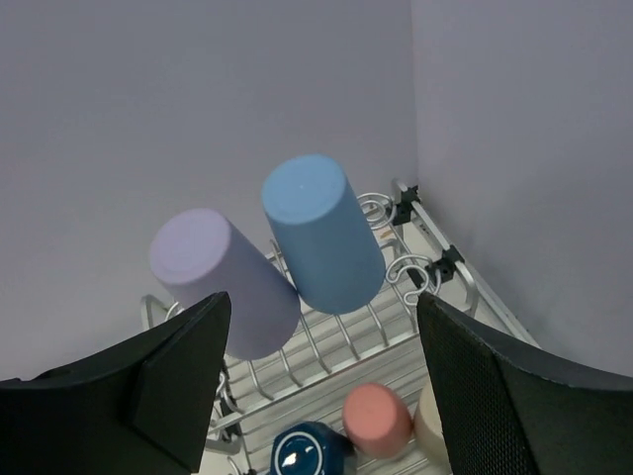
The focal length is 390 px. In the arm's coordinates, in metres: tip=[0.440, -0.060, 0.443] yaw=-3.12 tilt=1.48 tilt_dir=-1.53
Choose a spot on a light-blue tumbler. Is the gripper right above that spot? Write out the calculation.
Light-blue tumbler: pixel (323, 246)
Where the gripper would land: (392, 420)
Gap right in the image: about -0.021 m
Gap up in the image: about 0.081 m
Image right, in the arm's axes = (cos(yaw), sin(yaw)) = (cos(-3.12), sin(-3.12)) = (-1.000, -0.022)
Image up, in the arm's axes = (-sin(yaw), cos(yaw)) = (0.022, -1.000)
Move = gap right * image right + gap up * image up = -0.021 * (-1.000, -0.022) + 0.081 * (0.022, -1.000) = (0.023, -0.081) m
Goal = tip + move = (0.440, -0.060) + (0.023, -0.081) = (0.463, -0.141) m
Distance to move = sqrt(0.023^2 + (-0.081)^2) = 0.084 m
Lined up (within 0.02 m)? 0.084 >= 0.02, so no
